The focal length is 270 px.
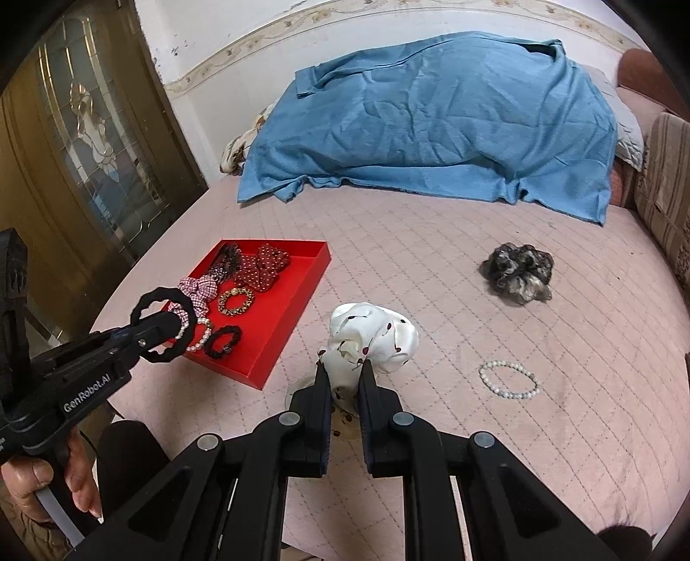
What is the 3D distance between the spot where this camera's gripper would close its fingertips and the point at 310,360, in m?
0.182

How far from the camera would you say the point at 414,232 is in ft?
1.395

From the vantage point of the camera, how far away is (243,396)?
0.930 feet

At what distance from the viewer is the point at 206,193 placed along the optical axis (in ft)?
2.711

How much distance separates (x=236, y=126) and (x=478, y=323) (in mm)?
1230

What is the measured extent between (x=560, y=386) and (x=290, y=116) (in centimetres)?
88.7

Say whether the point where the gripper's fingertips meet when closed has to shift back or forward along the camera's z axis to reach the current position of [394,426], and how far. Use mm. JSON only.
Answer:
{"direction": "back", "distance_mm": 58}

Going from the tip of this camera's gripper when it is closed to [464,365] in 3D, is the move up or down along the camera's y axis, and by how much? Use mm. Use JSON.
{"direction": "down", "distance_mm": 36}

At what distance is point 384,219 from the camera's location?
0.468m

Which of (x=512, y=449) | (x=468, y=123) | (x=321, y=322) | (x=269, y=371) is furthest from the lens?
(x=468, y=123)

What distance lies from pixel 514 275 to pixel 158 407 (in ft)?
1.688

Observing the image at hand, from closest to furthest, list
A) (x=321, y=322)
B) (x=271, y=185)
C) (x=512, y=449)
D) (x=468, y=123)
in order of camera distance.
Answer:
(x=512, y=449)
(x=321, y=322)
(x=468, y=123)
(x=271, y=185)

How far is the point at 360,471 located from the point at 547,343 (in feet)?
0.832

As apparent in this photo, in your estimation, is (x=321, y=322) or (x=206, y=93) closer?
(x=321, y=322)

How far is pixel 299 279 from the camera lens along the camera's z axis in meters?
0.401

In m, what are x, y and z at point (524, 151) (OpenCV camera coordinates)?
(0.385, -0.307, 0.392)

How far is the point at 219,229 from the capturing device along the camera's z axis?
0.601m

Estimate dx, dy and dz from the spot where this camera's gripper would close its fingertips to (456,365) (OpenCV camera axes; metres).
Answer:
(0.124, 0.036, 0.131)

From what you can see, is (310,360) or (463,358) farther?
(310,360)

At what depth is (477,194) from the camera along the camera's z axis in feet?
1.518

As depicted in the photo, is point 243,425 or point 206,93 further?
point 206,93

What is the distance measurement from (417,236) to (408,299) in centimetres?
13.7

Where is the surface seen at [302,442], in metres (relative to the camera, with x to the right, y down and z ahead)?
(-0.011, 0.043, 0.070)

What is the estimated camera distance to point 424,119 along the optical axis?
0.443 meters

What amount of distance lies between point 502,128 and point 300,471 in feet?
2.000

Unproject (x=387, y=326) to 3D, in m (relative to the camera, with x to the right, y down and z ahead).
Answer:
(0.023, 0.013, 0.126)

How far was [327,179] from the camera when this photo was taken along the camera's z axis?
63.9 centimetres
